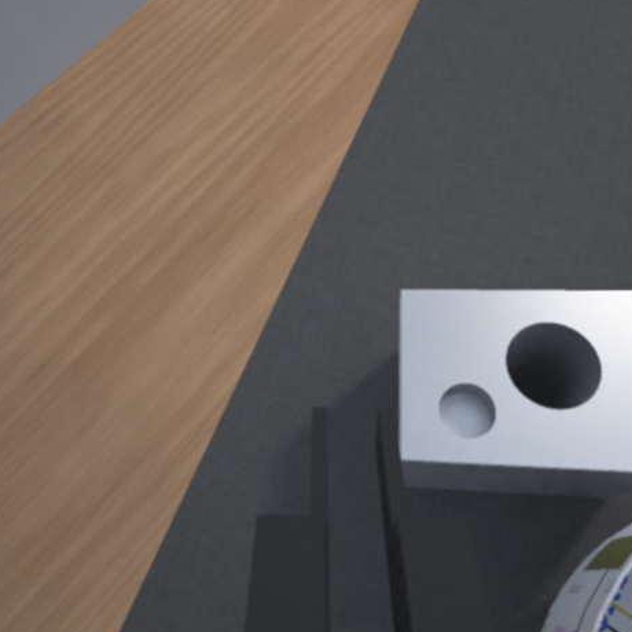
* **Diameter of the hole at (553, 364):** 4 cm
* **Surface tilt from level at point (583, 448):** 0 degrees
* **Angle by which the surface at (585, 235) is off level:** 0 degrees
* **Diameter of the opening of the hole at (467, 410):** 2 cm
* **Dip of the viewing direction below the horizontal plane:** 66 degrees
